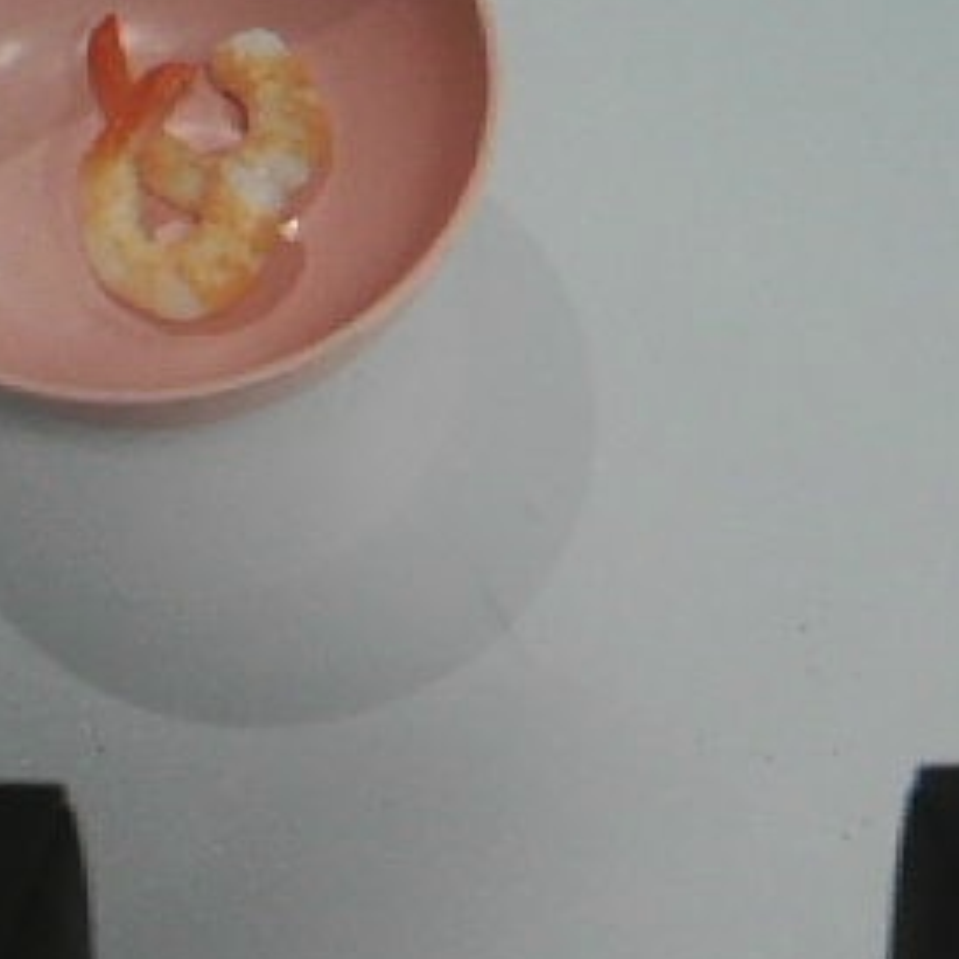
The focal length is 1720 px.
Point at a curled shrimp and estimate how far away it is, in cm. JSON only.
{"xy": [183, 274], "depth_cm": 35.4}
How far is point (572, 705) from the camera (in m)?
0.341
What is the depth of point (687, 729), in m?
0.341
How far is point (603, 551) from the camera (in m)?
0.353
